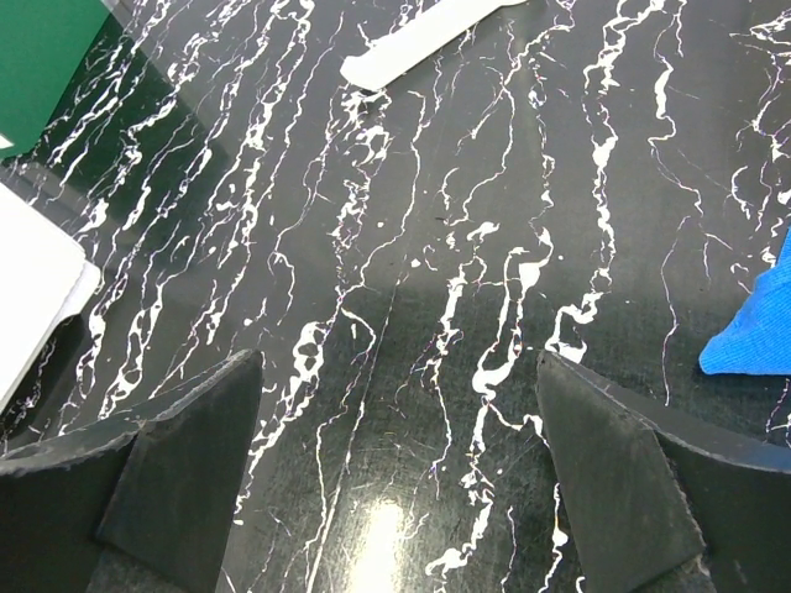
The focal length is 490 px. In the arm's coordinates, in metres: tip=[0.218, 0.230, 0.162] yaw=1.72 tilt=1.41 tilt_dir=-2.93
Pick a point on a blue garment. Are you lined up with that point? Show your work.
Blue garment: pixel (754, 346)
Spot straight below the gripper: (488, 461)
Offset right in the image ≈ 0.138 m
Offset up in the image ≈ 0.039 m
Image right, in the arm's axes = (cos(yaw), sin(yaw)) = (cos(1.72), sin(1.72)) = (-0.149, 0.989)
Image up, in the arm's axes = (-sin(yaw), cos(yaw)) = (-0.989, -0.149)
Move = offset right × image right + offset up × image up = 0.138 × (-0.149, 0.989) + 0.039 × (-0.989, -0.149) = (-0.059, 0.131) m
Goal = tip + move = (0.218, 0.230) + (-0.059, 0.131) = (0.159, 0.361) m
Length of the move = √((-0.059)² + 0.131²) = 0.144 m
Lined up (within 0.02 m)? 0.144 ≥ 0.02, so no
